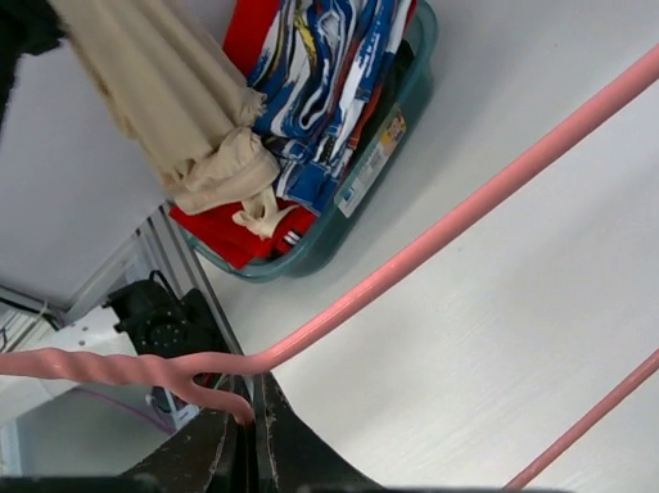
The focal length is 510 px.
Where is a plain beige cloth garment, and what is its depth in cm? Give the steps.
Pixel: (168, 84)
Edges: (132, 138), (231, 64)
Size in pixels = √((231 − 132)² + (138 − 64)²) = 124 px
Physical size ≈ 12.6 cm
Distance = focal length × physical size ÷ size in pixels = 510 × 12.6 ÷ 124 = 51.8 cm
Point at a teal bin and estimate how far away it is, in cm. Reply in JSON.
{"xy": [332, 227], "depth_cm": 56.7}
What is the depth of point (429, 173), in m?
0.561
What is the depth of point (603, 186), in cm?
44.8
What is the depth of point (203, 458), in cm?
8.4
